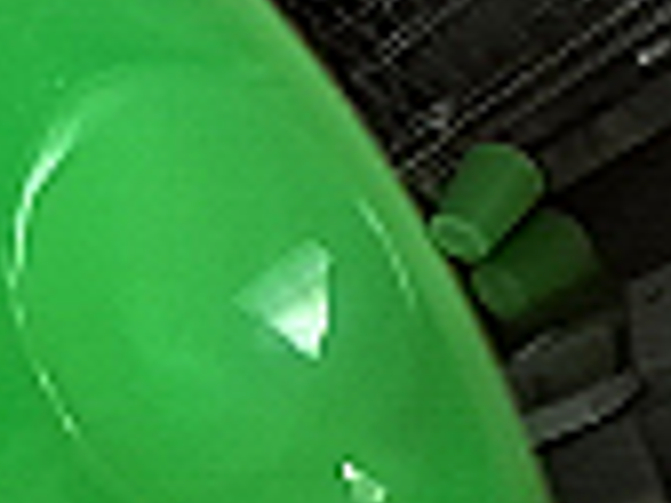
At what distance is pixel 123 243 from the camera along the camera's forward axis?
15.7 cm

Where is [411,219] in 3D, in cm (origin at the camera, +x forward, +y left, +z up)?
(8.6, -0.9, 0.4)

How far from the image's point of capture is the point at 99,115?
14.6 centimetres

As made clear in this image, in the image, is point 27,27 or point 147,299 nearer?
point 27,27

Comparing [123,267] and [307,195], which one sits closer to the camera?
[307,195]

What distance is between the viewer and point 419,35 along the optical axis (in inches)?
31.05

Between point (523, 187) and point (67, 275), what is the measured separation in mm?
514

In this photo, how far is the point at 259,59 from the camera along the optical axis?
84mm

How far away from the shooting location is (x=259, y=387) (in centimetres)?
15.2

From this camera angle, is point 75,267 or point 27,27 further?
point 75,267

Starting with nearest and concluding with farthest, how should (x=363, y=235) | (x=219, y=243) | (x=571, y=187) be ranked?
(x=363, y=235), (x=219, y=243), (x=571, y=187)

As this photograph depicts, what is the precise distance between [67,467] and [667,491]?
0.15 meters

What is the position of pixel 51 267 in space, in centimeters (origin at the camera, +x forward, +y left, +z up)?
(16.8, 6.6, -0.4)

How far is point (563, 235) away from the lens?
599 millimetres

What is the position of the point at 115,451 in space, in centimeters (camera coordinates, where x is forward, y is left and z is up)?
(17.2, 5.3, -4.8)

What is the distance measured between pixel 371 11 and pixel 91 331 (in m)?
0.69

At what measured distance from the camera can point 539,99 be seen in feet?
2.28

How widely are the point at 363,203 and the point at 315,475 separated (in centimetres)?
7.8

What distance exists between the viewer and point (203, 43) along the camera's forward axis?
12.1 centimetres

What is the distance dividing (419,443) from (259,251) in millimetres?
48

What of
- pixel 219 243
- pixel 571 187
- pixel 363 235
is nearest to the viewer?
pixel 363 235

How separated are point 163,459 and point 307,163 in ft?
0.28

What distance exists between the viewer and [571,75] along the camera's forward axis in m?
0.68
